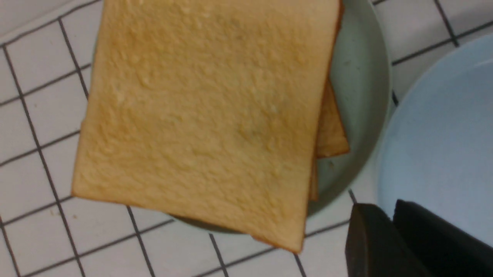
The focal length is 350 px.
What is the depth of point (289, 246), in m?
0.18
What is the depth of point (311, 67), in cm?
18.8
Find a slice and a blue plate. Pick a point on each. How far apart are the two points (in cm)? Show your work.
Slice: at (153, 153), depth ≈ 18.0 cm
Blue plate: at (435, 171), depth ≈ 21.9 cm
Difference in the image plane ≈ 16.7 cm
Depth difference = 21.9 - 18.0 = 3.9 cm
Straight-line distance = sqrt(difference in the image plane^2 + depth difference^2) = sqrt(16.7^2 + 3.9^2) = 17.1 cm
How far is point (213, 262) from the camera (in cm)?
23.7
